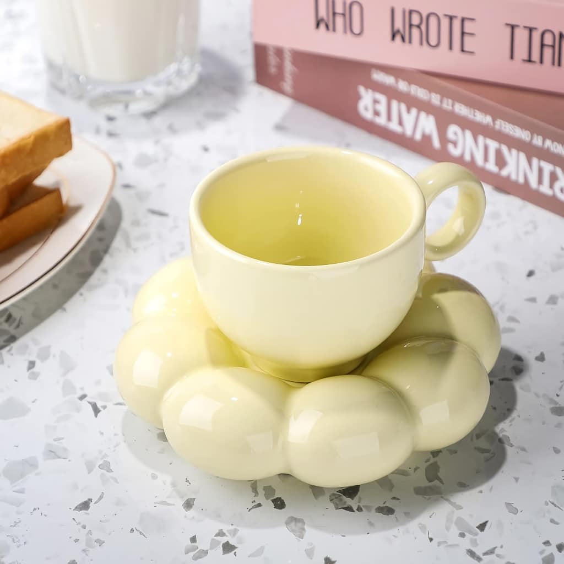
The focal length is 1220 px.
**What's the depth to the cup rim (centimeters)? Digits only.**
46.1

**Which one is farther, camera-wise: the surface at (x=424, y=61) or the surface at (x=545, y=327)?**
surface at (x=424, y=61)

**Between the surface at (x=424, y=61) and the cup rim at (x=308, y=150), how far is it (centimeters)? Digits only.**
17.5

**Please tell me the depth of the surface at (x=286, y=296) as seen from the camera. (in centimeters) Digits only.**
40.8

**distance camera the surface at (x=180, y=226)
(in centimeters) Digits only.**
60.4

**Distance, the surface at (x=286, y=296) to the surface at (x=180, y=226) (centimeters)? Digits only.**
20.5

